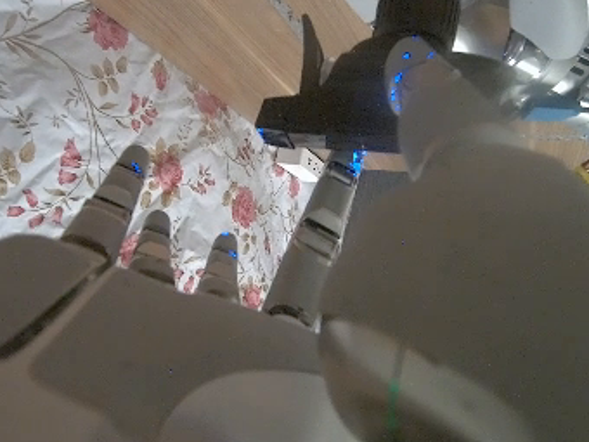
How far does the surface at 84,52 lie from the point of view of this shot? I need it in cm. 48.5 centimetres
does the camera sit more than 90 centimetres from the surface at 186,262 nope
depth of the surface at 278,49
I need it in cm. 51.2 centimetres
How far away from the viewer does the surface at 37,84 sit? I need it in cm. 44.0 centimetres
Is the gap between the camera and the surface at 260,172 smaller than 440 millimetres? nope
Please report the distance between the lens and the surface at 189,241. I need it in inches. 25.1 inches
